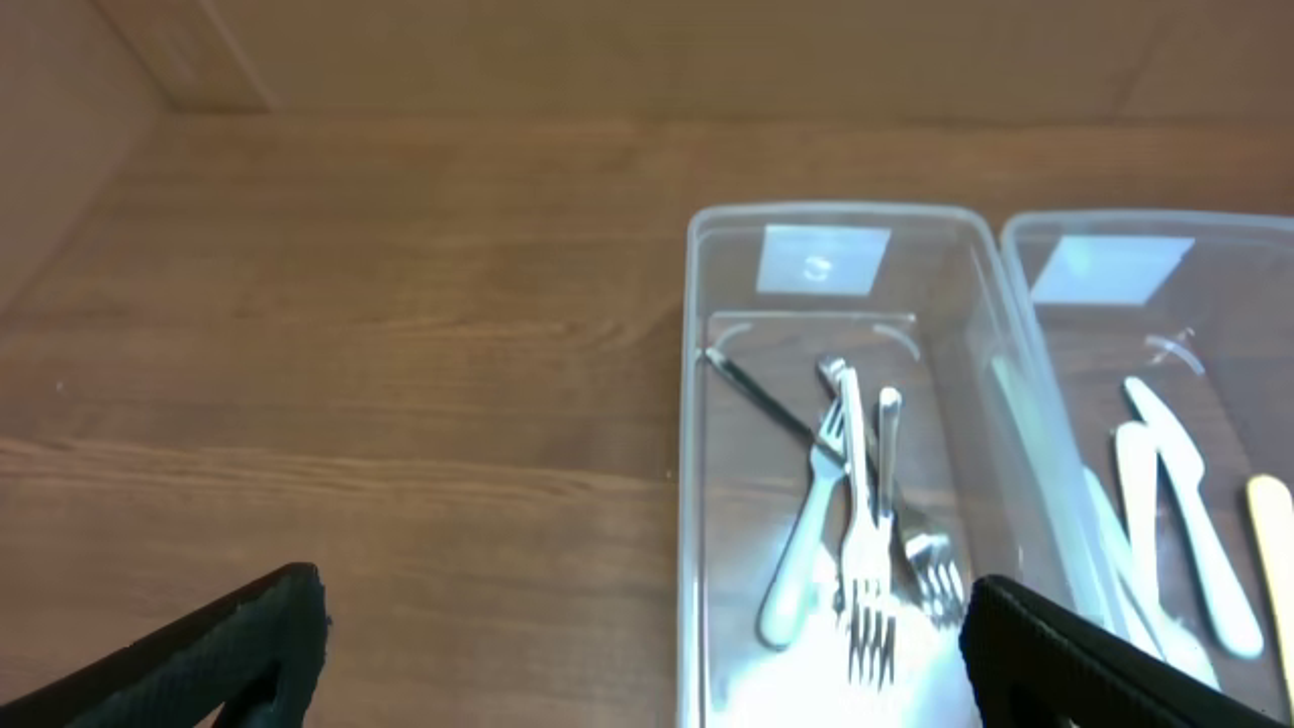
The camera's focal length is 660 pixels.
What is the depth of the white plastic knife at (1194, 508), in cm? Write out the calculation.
True span ≈ 16.5 cm
Edges: (1151, 390), (1250, 657)
Span in the image = √((1250 - 1151)² + (657 - 390)²) = 285 px
Depth = focal length · true span / span in the image = 660 · 16.5 / 285 = 38.2 cm
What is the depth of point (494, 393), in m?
0.468
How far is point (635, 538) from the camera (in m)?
0.404
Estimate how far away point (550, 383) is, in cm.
47.0
